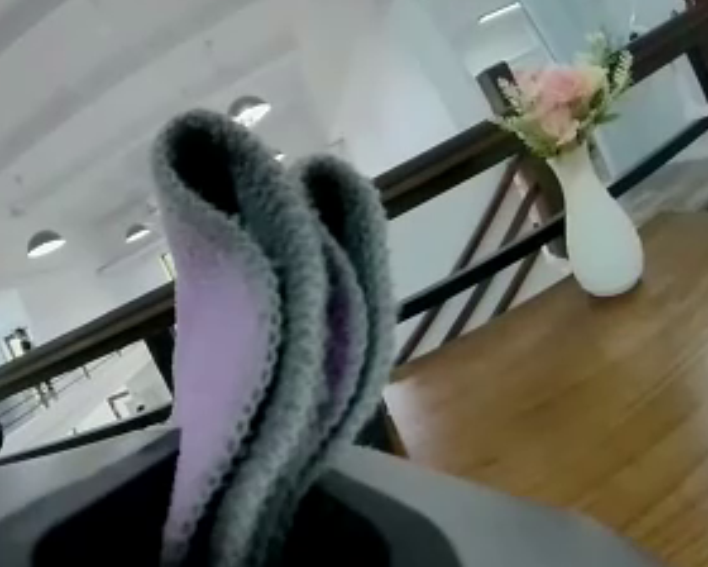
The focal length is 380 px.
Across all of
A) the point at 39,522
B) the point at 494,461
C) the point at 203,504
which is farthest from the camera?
the point at 494,461

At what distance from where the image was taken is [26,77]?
9.792ft

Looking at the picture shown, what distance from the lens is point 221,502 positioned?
70 millimetres

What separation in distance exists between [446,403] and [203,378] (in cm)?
55.1

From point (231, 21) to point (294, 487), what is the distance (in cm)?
552.4

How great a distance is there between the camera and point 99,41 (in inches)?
127.90

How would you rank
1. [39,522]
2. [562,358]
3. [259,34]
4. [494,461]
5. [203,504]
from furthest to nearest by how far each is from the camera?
[259,34], [562,358], [494,461], [203,504], [39,522]

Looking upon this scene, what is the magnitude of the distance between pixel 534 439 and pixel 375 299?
1.506 feet

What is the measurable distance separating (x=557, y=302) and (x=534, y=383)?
23.9 centimetres

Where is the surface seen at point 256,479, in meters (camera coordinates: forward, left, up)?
(0.070, 0.017, -0.039)

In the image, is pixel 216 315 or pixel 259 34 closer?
pixel 216 315

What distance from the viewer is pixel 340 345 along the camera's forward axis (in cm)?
7.9

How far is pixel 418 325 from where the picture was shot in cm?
231.1

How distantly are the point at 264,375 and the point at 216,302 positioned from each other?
19mm

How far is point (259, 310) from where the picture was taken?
0.071 m

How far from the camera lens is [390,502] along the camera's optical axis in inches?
2.92

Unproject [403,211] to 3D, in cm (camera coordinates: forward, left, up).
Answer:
(78.0, -10.0, 14.1)

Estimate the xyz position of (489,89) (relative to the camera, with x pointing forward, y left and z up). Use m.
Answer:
(2.362, -0.917, 1.192)

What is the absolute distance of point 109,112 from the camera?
4378 mm

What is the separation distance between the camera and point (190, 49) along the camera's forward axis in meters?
4.214

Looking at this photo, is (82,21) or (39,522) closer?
(39,522)

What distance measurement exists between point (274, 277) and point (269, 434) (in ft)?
0.101

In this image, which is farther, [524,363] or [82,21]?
[82,21]
